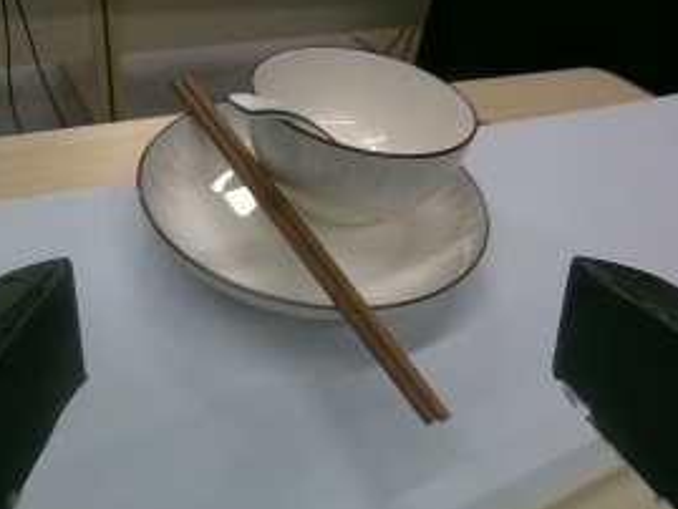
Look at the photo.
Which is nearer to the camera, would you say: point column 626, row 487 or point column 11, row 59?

point column 626, row 487

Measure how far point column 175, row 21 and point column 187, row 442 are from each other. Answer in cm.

135.1

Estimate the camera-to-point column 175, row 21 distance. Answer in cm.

132.5

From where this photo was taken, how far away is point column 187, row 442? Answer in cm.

20.0

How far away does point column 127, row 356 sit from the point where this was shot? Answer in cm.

22.0

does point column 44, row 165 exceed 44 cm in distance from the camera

No.

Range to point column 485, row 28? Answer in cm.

128.9

